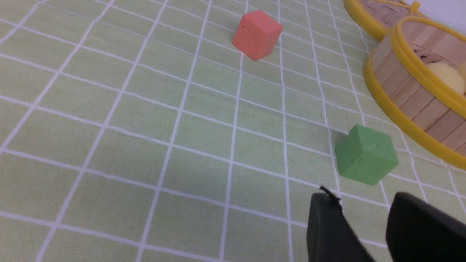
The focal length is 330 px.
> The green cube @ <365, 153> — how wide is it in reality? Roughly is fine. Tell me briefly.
Probably around 2 inches.
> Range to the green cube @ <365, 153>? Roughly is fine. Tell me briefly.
Estimated at 11 inches.
